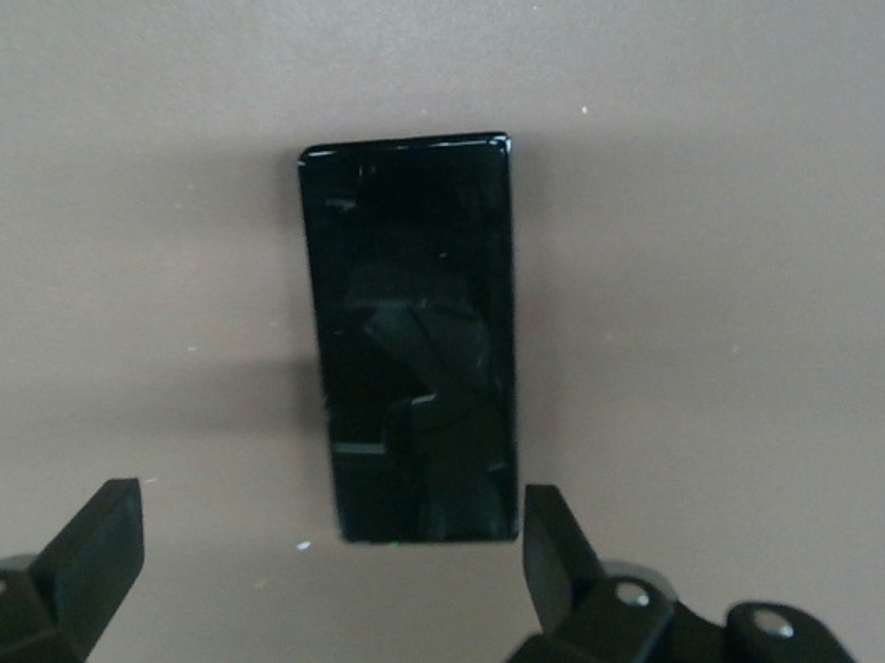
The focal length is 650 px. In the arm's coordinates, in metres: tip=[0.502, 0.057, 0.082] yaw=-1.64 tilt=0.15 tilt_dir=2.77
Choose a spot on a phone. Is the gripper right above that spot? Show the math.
Phone: at (405, 217)
Spot straight below the gripper: (360, 371)
Gap right in the picture: about 0.016 m
Gap up in the picture: about 0.058 m
Picture right, in the arm's axes = (cos(yaw), sin(yaw)) = (cos(-1.64), sin(-1.64)) = (-0.069, -0.998)
Picture up, in the arm's axes = (-sin(yaw), cos(yaw)) = (0.998, -0.069)
Move = gap right * picture right + gap up * picture up = 0.016 * (-0.069, -0.998) + 0.058 * (0.998, -0.069) = (0.057, -0.020) m
New position = tip + move = (0.502, 0.057) + (0.057, -0.020) = (0.559, 0.037) m
Distance to move = sqrt(0.057^2 + (-0.020)^2) = 0.060 m
Lined up (within 0.02 m)? 0.060 >= 0.02, so no
